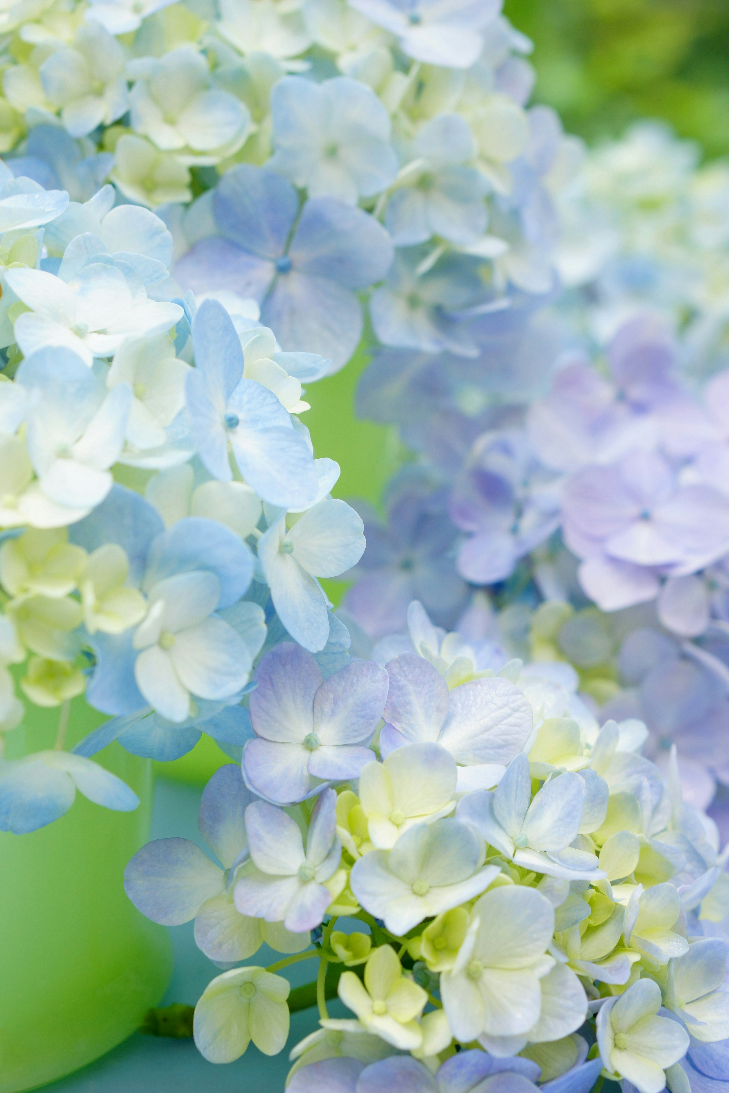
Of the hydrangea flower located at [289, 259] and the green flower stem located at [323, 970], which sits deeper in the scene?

the hydrangea flower

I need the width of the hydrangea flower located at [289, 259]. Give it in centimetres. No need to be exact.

approximately 4cm

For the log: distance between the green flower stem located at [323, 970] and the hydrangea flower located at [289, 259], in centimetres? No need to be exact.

approximately 15cm

